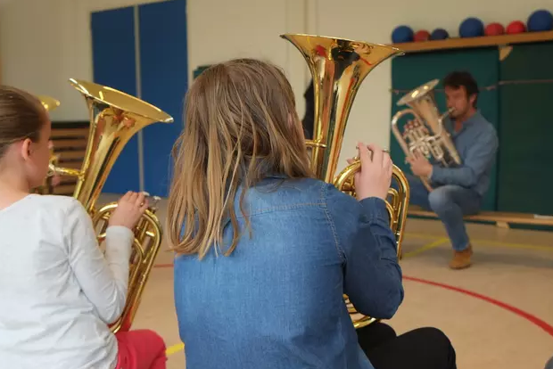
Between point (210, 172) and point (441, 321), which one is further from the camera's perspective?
point (441, 321)

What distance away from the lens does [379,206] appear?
1.26 meters

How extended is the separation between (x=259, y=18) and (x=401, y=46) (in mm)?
1973

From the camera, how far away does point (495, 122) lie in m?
5.51

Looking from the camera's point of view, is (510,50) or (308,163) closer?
(308,163)

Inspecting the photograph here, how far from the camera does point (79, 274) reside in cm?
140

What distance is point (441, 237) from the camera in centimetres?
521

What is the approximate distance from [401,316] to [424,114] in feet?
6.07

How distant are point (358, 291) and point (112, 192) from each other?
8.03 m

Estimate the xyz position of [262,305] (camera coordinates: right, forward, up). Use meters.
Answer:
(-0.02, 1.03, -0.22)

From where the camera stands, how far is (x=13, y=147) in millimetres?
1490

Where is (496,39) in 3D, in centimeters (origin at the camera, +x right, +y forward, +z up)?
(204, 529, 134)

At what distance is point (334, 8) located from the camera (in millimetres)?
6465

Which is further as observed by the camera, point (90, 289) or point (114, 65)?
point (114, 65)

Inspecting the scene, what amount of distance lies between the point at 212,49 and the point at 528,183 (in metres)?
4.18

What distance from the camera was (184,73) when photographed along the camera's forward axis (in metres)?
7.74

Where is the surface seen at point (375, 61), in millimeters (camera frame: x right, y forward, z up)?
(314, 1799, 389)

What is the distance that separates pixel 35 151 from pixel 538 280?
332 cm

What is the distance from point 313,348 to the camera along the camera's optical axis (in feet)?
3.35

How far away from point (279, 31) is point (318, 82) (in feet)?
17.1

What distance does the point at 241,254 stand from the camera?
1.06 meters

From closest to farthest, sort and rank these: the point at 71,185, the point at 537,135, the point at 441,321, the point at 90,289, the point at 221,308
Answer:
the point at 221,308 → the point at 90,289 → the point at 441,321 → the point at 537,135 → the point at 71,185

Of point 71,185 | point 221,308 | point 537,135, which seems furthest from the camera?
point 71,185
